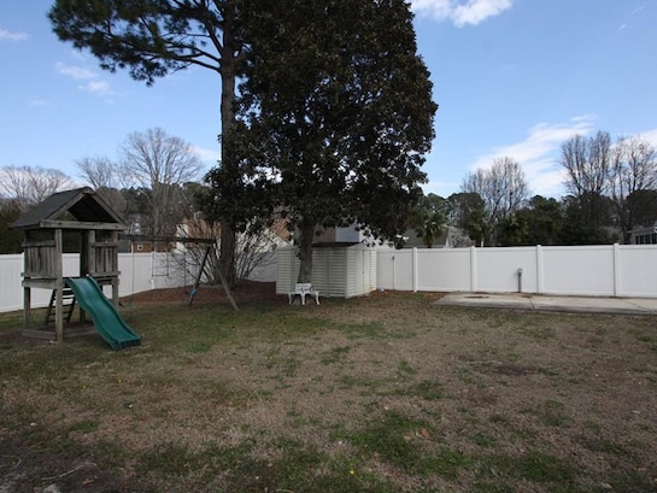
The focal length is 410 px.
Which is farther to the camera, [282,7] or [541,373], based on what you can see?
[282,7]

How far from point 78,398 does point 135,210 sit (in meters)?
39.8

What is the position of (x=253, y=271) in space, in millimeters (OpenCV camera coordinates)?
(-3227, 1102, 18146)

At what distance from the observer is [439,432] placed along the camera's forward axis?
349 cm

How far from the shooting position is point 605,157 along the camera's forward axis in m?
36.5

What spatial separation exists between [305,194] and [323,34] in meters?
3.69

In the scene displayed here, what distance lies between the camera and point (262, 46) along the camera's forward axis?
33.1 ft

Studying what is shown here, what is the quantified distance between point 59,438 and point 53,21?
13.0 metres

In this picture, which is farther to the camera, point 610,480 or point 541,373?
point 541,373

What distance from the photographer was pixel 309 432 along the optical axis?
3.56m

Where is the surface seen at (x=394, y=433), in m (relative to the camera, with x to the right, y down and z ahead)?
(0.56, 1.58, 3.47)

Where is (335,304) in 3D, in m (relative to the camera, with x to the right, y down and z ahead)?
(0.21, 1.66, 11.89)

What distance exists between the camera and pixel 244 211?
10.0 metres

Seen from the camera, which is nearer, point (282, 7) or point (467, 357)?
point (467, 357)

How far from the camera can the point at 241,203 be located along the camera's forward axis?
1005 cm

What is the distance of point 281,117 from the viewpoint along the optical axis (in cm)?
1032

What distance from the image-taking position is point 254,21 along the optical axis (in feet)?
33.6

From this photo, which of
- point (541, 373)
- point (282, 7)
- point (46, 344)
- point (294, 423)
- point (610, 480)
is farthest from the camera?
point (282, 7)

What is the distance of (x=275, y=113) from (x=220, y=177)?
2.06m

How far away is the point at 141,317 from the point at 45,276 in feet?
8.44

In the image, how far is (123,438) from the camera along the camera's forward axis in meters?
3.53

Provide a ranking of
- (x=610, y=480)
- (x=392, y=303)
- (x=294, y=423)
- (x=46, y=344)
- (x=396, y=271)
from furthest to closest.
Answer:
(x=396, y=271)
(x=392, y=303)
(x=46, y=344)
(x=294, y=423)
(x=610, y=480)

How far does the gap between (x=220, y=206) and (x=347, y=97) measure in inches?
161
